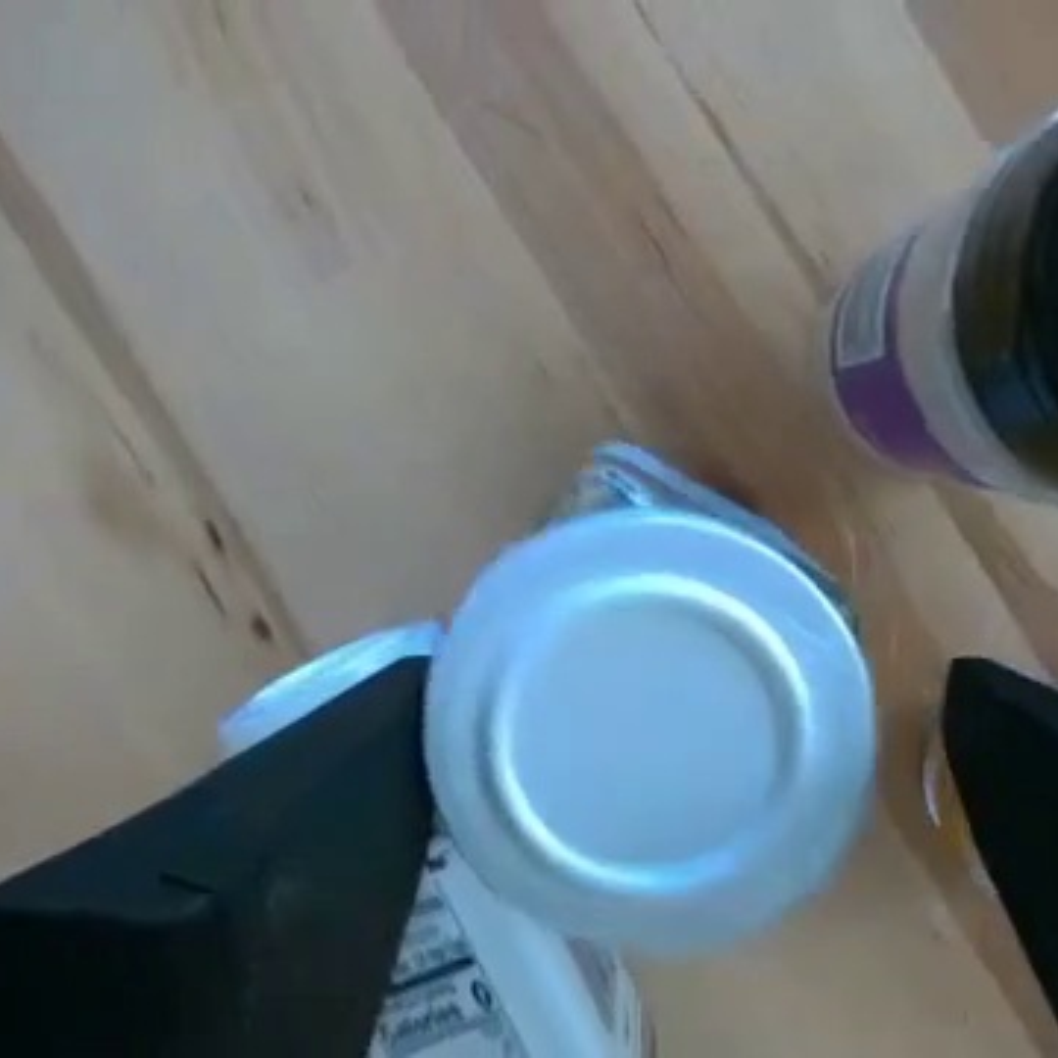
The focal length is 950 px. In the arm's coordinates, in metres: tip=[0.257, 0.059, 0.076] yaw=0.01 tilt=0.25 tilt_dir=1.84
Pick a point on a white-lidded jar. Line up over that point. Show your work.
White-lidded jar: pixel (653, 733)
Going straight down, the gripper lands at: (703, 698)
Gap right in the image ≈ -0.006 m
Gap up in the image ≈ 0.002 m
Image right, in the arm's axes = (cos(yaw), sin(yaw)) = (cos(0.01), sin(0.01)) = (1.000, 0.010)
Image up, in the arm's axes = (-sin(yaw), cos(yaw)) = (-0.010, 1.000)
Move = gap right · image right + gap up · image up = -0.006 · (1.000, 0.010) + 0.002 · (-0.010, 1.000) = (-0.006, 0.002) m
New position = tip + move = (0.257, 0.059) + (-0.006, 0.002) = (0.251, 0.061) m
Distance to move = √((-0.006)² + 0.002²) = 0.006 m
Lined up before moving (within 0.02 m)? 0.006 < 0.02, so yes
